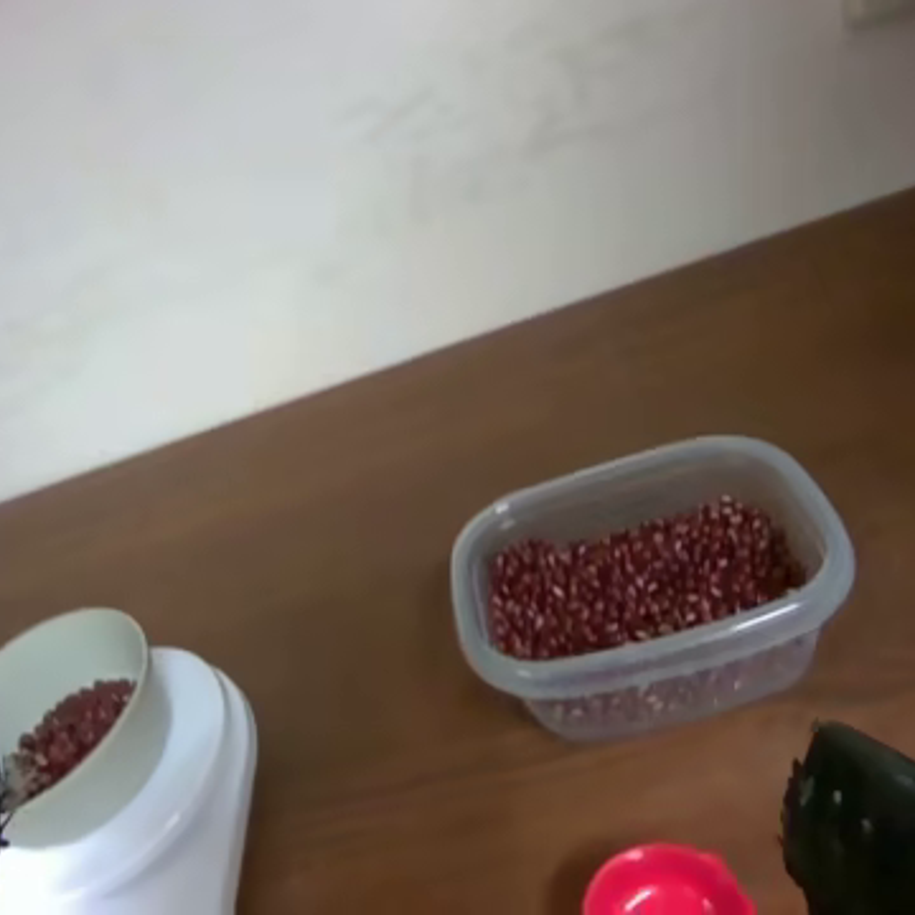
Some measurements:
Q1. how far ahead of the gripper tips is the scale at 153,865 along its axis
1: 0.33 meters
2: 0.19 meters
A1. 2: 0.19 meters

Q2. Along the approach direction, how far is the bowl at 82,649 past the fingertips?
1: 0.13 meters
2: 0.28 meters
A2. 2: 0.28 meters

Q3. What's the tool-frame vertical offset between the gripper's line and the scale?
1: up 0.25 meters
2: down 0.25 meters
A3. 2: down 0.25 meters

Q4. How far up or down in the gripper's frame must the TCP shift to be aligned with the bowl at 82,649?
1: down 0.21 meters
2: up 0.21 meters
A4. 1: down 0.21 meters

